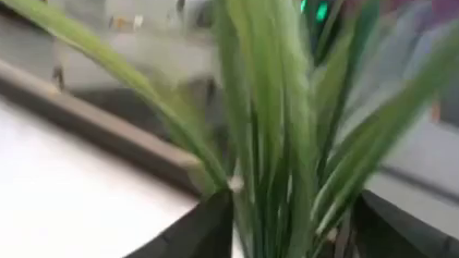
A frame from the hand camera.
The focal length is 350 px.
In which direction and by how much should the end effector translate sideways to align with the green stems near 274,168 (cm)? Return JSON. Use signs: + is left.
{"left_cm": 0.7}
What's the distance to the green stems near 274,168 from the camera position (cm)? Return JSON.
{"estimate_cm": 10.0}
